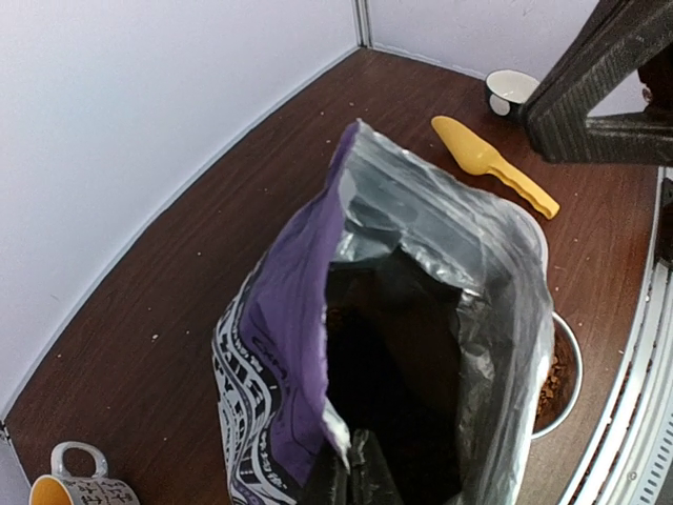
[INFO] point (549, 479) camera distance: 29 cm.
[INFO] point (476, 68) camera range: 67 cm.
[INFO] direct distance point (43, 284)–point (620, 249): 89 cm.
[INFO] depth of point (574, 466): 29 cm.
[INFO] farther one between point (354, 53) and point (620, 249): Point (354, 53).
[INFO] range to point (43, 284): 43 cm.
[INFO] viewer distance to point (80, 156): 41 cm.
